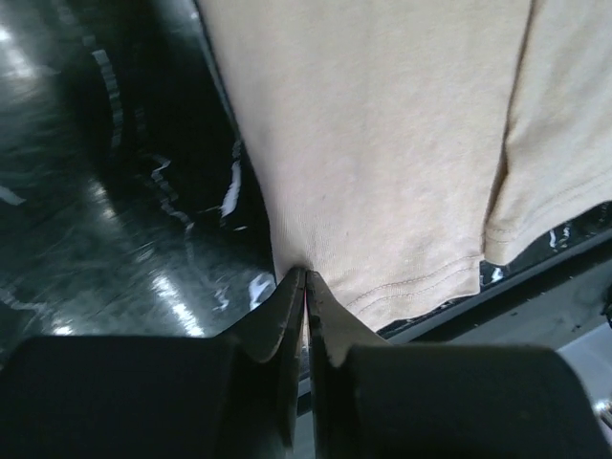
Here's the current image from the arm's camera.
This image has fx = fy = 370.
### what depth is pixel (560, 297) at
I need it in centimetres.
roughly 28.1 cm

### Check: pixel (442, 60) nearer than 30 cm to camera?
yep

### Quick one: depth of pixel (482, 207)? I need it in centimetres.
roughly 17.5 cm

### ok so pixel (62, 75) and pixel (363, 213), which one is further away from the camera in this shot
pixel (363, 213)

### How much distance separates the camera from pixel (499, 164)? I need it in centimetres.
roughly 16.3 cm

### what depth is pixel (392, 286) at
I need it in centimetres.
roughly 17.7 cm

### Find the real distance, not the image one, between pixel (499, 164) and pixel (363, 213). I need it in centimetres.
roughly 6.8 cm

